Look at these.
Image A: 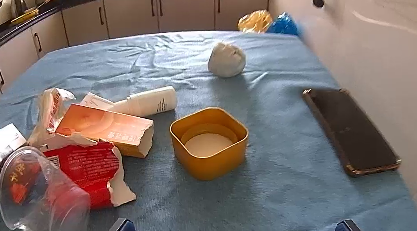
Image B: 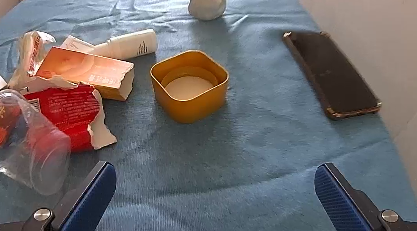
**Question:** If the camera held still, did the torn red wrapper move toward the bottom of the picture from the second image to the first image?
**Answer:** yes

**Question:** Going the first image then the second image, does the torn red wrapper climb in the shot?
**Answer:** yes

